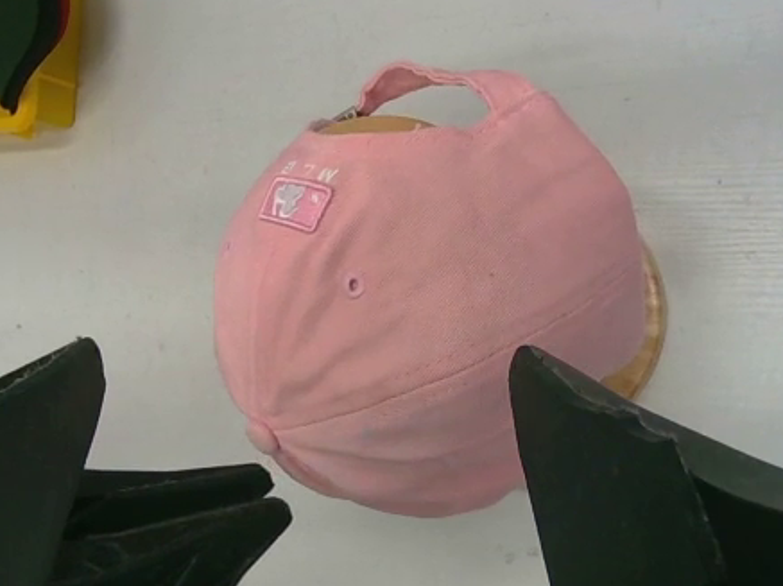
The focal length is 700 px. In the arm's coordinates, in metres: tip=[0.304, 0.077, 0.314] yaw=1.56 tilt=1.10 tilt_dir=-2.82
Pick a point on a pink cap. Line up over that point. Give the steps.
Pink cap: at (391, 262)
Spot straight below the gripper: (447, 360)
Error right in the image: about -0.015 m
Error up in the image: about 0.030 m
Image right, in the arm's axes = (cos(yaw), sin(yaw)) = (cos(1.56), sin(1.56)) = (0.011, 1.000)
Image up, in the arm's axes = (-sin(yaw), cos(yaw)) = (-1.000, 0.011)
Move = error right * image right + error up * image up = -0.015 * (0.011, 1.000) + 0.030 * (-1.000, 0.011) = (-0.030, -0.015) m
New position = tip + move = (0.304, 0.077) + (-0.030, -0.015) = (0.274, 0.062) m
Distance to move = sqrt((-0.030)^2 + (-0.015)^2) = 0.034 m
Lined up before moving (within 0.02 m)? 0.034 >= 0.02, so no
